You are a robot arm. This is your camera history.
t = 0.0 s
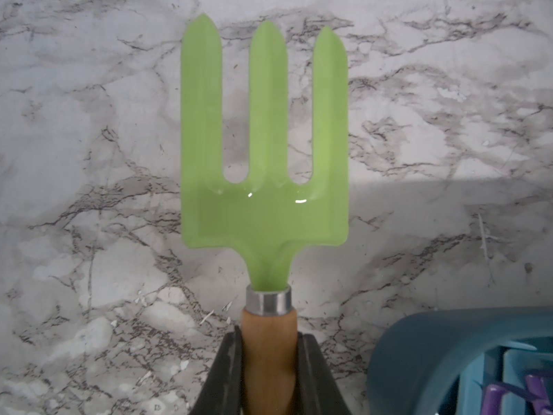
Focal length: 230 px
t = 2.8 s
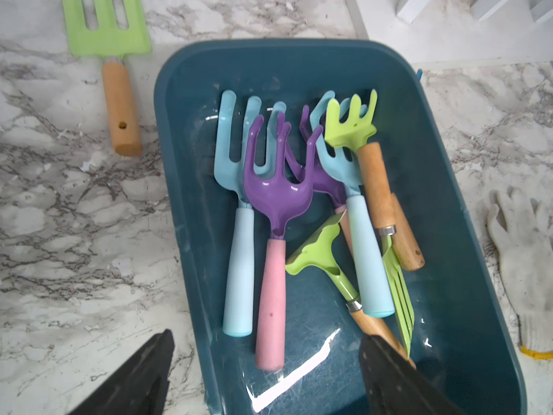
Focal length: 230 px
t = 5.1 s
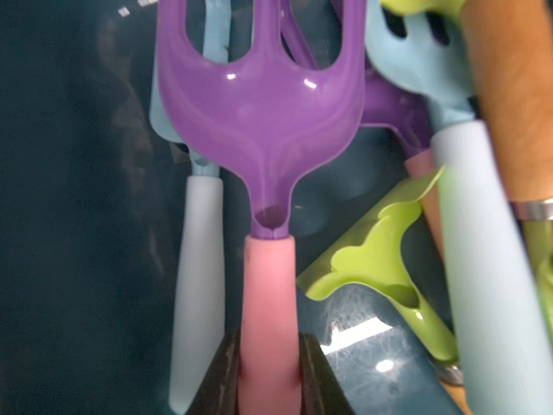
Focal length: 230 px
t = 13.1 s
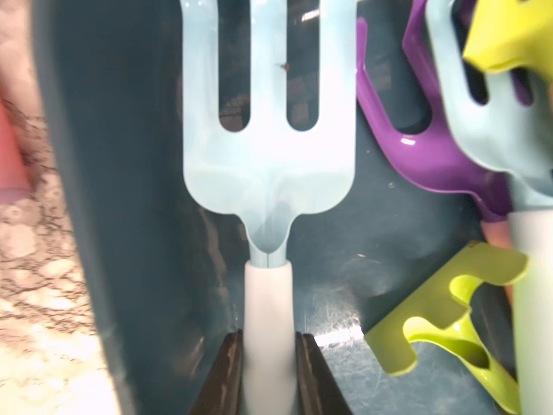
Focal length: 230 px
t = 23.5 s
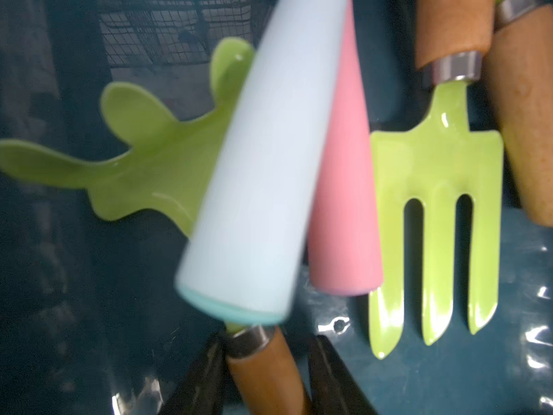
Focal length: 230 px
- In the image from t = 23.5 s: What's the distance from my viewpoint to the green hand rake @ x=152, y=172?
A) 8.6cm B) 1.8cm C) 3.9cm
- A
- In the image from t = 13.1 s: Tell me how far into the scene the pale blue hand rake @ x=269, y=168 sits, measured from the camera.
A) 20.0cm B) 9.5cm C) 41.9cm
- B
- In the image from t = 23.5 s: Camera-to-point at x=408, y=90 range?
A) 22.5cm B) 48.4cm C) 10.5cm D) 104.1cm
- C
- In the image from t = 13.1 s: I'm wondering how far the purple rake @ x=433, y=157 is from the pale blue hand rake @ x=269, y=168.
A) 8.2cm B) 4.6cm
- A
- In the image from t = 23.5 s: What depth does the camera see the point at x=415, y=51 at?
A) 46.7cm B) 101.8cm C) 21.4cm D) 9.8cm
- D
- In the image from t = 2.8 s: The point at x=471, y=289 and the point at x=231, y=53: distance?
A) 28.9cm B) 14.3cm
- A
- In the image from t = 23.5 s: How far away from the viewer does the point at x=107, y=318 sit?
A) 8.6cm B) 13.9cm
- A
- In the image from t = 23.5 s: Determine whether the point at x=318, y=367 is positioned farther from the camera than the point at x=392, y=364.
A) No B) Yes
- A
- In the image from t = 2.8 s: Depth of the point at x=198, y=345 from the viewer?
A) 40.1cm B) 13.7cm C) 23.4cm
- B
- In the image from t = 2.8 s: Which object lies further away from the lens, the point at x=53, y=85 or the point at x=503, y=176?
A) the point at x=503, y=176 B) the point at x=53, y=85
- A
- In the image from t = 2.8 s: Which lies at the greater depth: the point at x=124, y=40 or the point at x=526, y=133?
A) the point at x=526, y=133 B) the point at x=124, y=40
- A
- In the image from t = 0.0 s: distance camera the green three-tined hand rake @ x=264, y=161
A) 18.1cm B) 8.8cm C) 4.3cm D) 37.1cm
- B
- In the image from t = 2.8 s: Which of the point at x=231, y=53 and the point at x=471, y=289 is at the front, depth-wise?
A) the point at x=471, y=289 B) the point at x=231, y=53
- B
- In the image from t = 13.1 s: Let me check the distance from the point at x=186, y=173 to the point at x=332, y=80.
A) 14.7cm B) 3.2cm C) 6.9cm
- C
